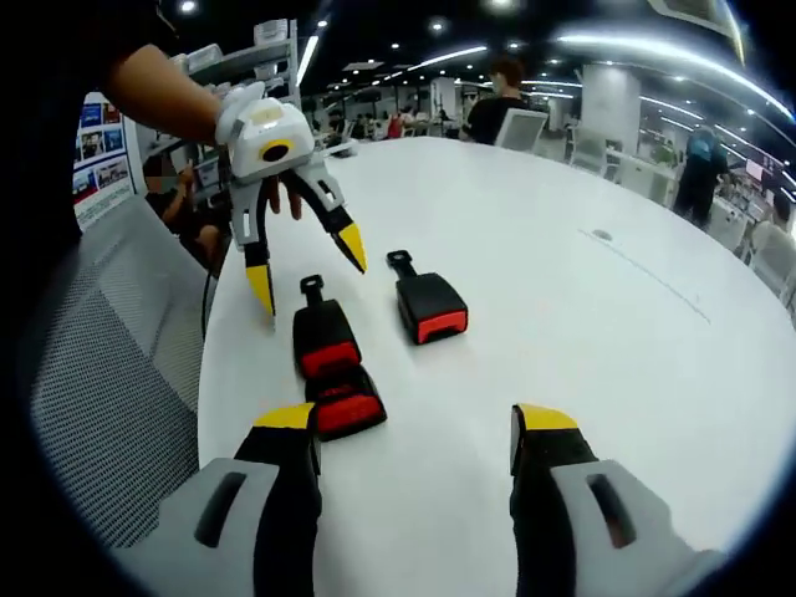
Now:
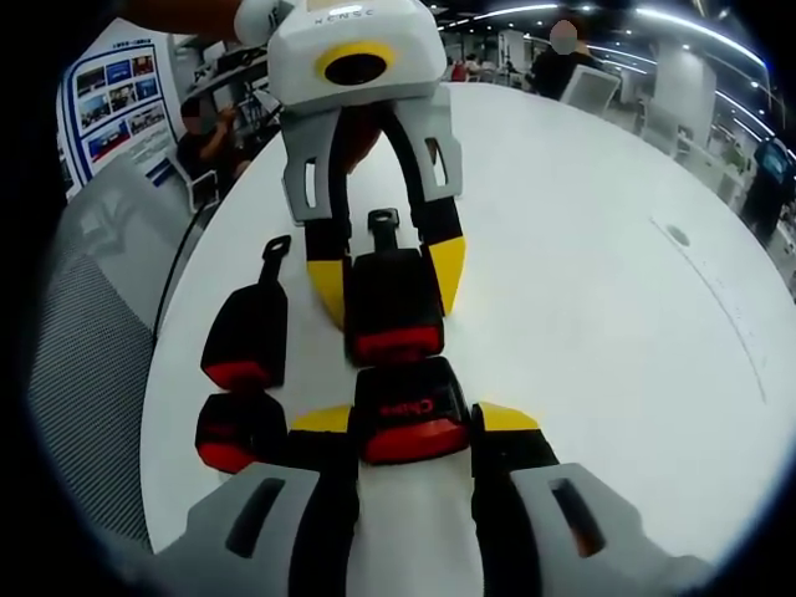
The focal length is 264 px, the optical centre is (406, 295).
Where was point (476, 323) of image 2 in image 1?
[473, 304]
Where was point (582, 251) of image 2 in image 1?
[526, 257]
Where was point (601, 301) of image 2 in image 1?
[545, 281]
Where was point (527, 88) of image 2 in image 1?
[464, 138]
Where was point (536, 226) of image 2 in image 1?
[492, 247]
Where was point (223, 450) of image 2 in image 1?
[341, 399]
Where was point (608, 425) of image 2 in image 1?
[572, 340]
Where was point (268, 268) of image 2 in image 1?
[311, 294]
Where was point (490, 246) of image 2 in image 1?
[466, 263]
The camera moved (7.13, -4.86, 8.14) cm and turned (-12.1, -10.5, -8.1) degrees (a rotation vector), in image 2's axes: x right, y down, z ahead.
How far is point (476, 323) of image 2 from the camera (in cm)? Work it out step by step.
In image 1: (473, 304)
Lens distortion: small
With the camera's turn undone = (473, 304) rotated by (12.1, 10.5, 8.1) degrees = (531, 260)
Disparity in y = 260 - 323 = -63 px
Pixels from centre = 260 - 295 = -35 px
Depth = (focal length * move down - pixels from centre * move ahead) / disparity = (264 * (-4.86) - (-35) * 8.14) / (-63) = (-1283.04 - (-284.9)) / (-63) = -998.14 / (-63) = 15.8 cm
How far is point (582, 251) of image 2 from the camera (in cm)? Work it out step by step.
In image 1: (526, 257)
Lens distortion: too large to triangulate
Estimated depth ≈ 18.9 cm
